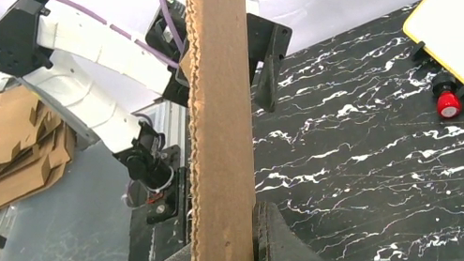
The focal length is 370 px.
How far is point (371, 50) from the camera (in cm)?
80.6
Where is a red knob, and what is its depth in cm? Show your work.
Position in the image: (449, 103)
Edge pixels: (449, 92), (449, 117)
Size in pixels = 117 - 92 = 25 px
True size ≈ 4.2 cm
Distance from the camera = focal length · true size / size in pixels = 370 · 4.2 / 25 = 62.2 cm
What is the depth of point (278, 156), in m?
0.72
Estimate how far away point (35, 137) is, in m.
1.01
